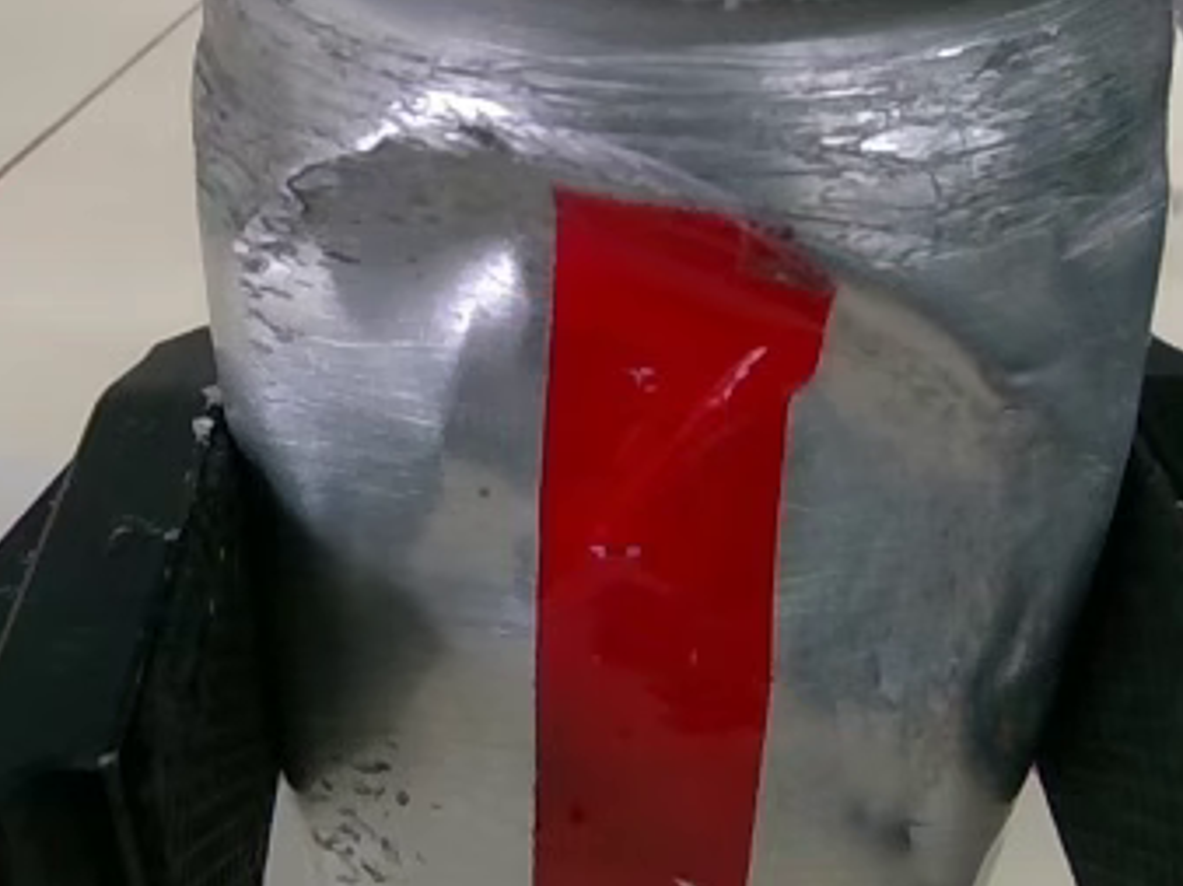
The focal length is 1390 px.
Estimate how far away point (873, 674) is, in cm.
6.5
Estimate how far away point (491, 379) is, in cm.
6.1
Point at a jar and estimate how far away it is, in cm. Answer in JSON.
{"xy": [656, 586], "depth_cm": 6.3}
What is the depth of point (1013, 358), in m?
0.06
